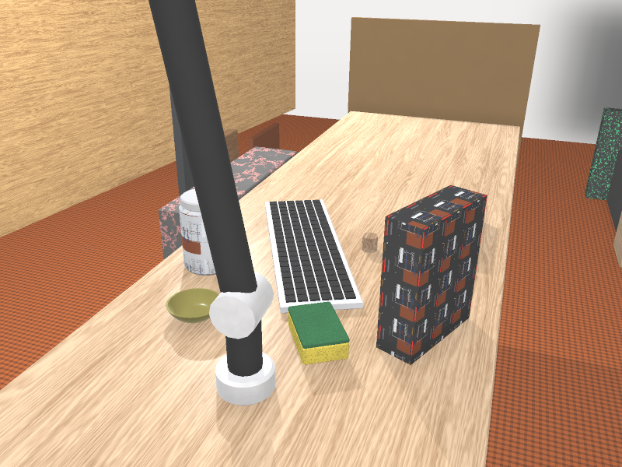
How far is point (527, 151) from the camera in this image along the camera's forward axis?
15.503 feet

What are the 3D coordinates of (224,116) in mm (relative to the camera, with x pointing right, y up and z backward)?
(-725, 978, -4870)

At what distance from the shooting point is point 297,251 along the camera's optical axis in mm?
1066

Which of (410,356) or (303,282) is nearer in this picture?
(410,356)

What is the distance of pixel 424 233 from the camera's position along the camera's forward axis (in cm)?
70.8

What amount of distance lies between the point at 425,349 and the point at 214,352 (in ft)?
0.96

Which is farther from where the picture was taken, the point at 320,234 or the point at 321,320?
the point at 320,234

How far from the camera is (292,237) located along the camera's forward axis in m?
1.11

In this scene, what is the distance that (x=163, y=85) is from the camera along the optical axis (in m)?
4.12

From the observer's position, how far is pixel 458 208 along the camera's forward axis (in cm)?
76.7

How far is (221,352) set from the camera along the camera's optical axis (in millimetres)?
813

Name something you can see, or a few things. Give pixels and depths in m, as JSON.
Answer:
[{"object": "bowl", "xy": [191, 304], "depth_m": 0.915}, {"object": "cylinder", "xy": [369, 242], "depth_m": 1.087}]

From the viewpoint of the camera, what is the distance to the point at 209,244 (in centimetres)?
65.2

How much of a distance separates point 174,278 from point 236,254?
1.270 ft

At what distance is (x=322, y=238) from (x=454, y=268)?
357 millimetres

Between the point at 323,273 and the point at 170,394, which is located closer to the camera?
the point at 170,394

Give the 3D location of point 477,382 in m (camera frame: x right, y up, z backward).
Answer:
(0.218, -0.195, -0.761)

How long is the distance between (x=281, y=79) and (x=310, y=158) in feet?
13.78
